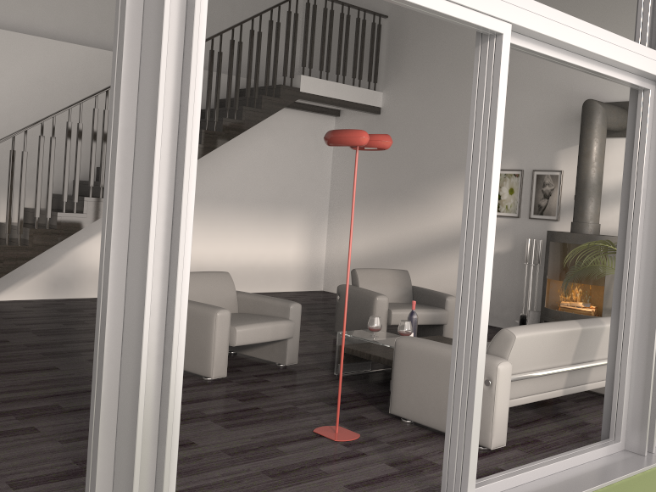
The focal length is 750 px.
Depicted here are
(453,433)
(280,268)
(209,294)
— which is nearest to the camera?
(453,433)

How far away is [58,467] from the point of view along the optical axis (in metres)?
3.68

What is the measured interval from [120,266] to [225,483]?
5.62ft

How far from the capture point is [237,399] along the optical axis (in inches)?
201

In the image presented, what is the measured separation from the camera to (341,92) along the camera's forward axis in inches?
403

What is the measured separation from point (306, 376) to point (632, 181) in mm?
2854

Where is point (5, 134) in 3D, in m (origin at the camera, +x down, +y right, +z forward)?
(-1.24, -3.58, 8.41)

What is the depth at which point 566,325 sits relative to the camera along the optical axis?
4747 millimetres

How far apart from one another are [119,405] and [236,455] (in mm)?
1815

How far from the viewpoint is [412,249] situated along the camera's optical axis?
33.6ft

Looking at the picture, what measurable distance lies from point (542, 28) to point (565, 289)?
4204mm

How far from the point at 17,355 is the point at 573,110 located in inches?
245

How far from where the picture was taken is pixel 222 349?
5522 millimetres

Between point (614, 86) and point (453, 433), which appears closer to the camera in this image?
point (453, 433)

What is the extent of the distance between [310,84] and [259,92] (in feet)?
2.24

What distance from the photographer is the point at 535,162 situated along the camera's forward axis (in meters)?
8.78

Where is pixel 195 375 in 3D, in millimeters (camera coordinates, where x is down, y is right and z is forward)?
(971, -997, 5704)

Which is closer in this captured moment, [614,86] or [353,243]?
[614,86]

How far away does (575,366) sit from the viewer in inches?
193

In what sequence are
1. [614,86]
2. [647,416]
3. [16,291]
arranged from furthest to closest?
1. [16,291]
2. [614,86]
3. [647,416]

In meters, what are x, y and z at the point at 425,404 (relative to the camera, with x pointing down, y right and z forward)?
(0.97, 0.60, 4.65)

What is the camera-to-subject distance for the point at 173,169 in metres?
2.28

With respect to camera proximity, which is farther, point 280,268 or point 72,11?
point 280,268
